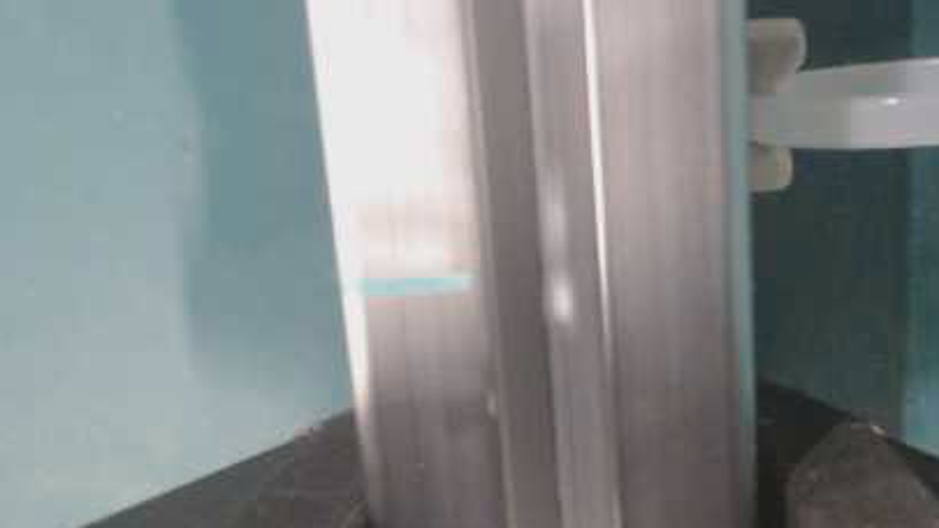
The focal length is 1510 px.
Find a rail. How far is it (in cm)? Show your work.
Position in the image: (525, 107)
Edge pixels: (345, 304), (748, 295)
Span in pixels = √((748 - 345)² + (304 - 295)²) = 403 px
Real span ≈ 3.2 cm
Depth = focal length × real span / span in pixels = 1510 × 3.2 / 403 = 12.0 cm
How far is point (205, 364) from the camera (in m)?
0.174
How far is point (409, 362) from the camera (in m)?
0.120
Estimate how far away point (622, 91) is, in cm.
11.5
